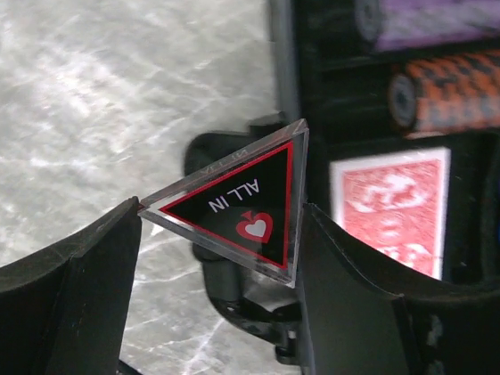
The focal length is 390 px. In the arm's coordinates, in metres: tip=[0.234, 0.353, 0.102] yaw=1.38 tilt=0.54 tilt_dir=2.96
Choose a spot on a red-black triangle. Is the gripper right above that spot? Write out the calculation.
Red-black triangle: at (236, 209)
Going straight down, the gripper lands at: (219, 207)
Gap right in the image: about 0.007 m
Gap up in the image: about 0.002 m
Image right, in the arm's axes = (cos(yaw), sin(yaw)) = (cos(1.38), sin(1.38)) = (0.190, 0.982)
Image up, in the arm's axes = (-sin(yaw), cos(yaw)) = (-0.982, 0.190)
Move = gap right * image right + gap up * image up = 0.007 * (0.190, 0.982) + 0.002 * (-0.982, 0.190) = (-0.001, 0.007) m
New position = tip + move = (0.234, 0.353) + (-0.001, 0.007) = (0.233, 0.360) m
Length of the move = sqrt((-0.001)^2 + 0.007^2) = 0.007 m
Lined up (within 0.02 m)? 0.007 < 0.02, so yes
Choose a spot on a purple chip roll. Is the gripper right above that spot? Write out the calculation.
Purple chip roll: at (433, 1)
Going straight down, the gripper lands at: (219, 207)
Gap right in the image: about 0.090 m
Gap up in the image: about 0.076 m
Image right, in the arm's axes = (cos(yaw), sin(yaw)) = (cos(1.38), sin(1.38)) = (0.190, 0.982)
Image up, in the arm's axes = (-sin(yaw), cos(yaw)) = (-0.982, 0.190)
Move = gap right * image right + gap up * image up = 0.090 * (0.190, 0.982) + 0.076 * (-0.982, 0.190) = (-0.058, 0.103) m
New position = tip + move = (0.234, 0.353) + (-0.058, 0.103) = (0.176, 0.456) m
Length of the move = sqrt((-0.058)^2 + 0.103^2) = 0.118 m
Lined up (within 0.02 m)? 0.118 >= 0.02, so no
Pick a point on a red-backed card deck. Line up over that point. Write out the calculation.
Red-backed card deck: at (389, 196)
Going straight down, the gripper lands at: (219, 207)
Gap right in the image: about 0.091 m
Gap up in the image: about -0.025 m, ignoring height (the point only appears above the landing spot because of the viewpoint)
Image right, in the arm's axes = (cos(yaw), sin(yaw)) = (cos(1.38), sin(1.38)) = (0.190, 0.982)
Image up, in the arm's axes = (-sin(yaw), cos(yaw)) = (-0.982, 0.190)
Move = gap right * image right + gap up * image up = 0.091 * (0.190, 0.982) + (-0.025) * (-0.982, 0.190) = (0.042, 0.085) m
New position = tip + move = (0.234, 0.353) + (0.042, 0.085) = (0.276, 0.438) m
Length of the move = sqrt(0.042^2 + 0.085^2) = 0.095 m
Already lined up (within 0.02 m)? 0.095 >= 0.02, so no
